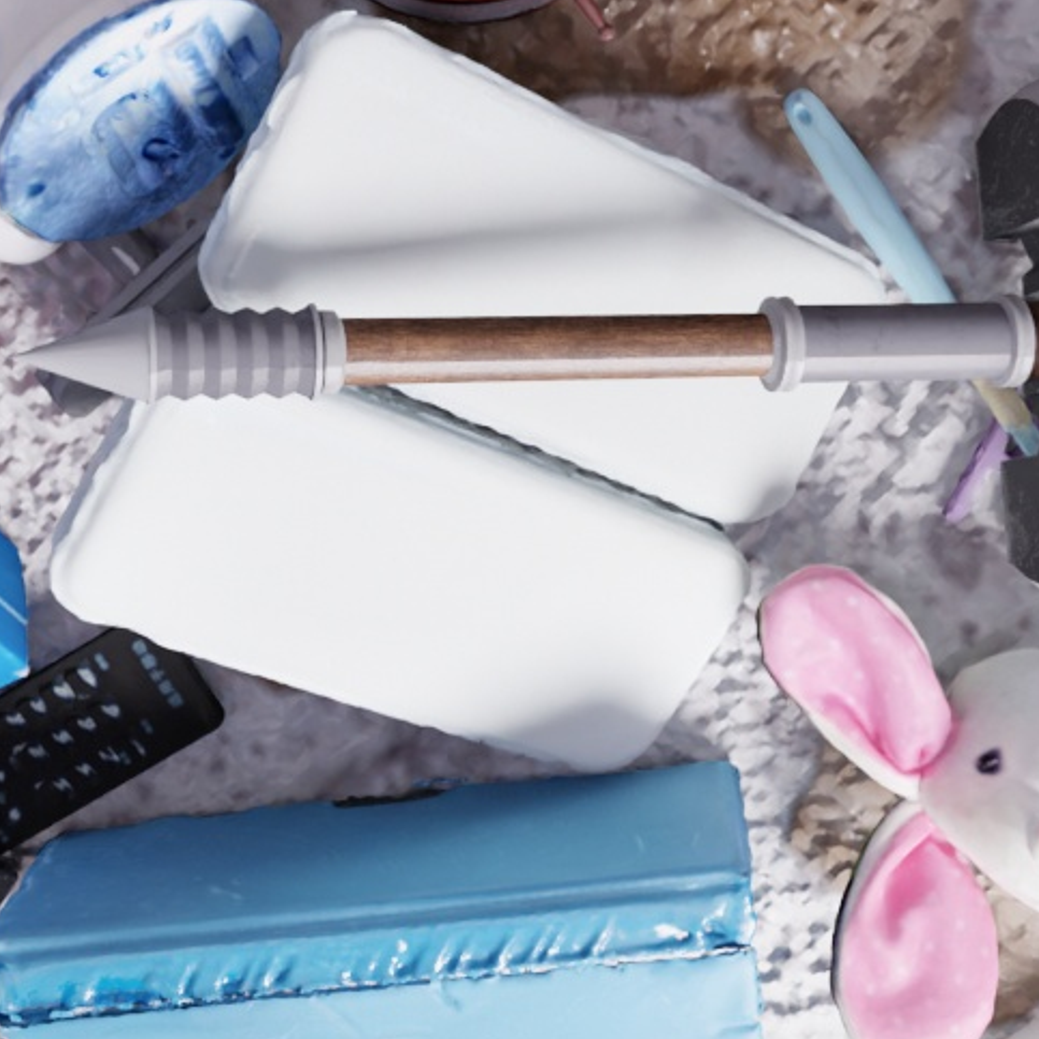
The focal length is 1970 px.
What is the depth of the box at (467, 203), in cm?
56.6
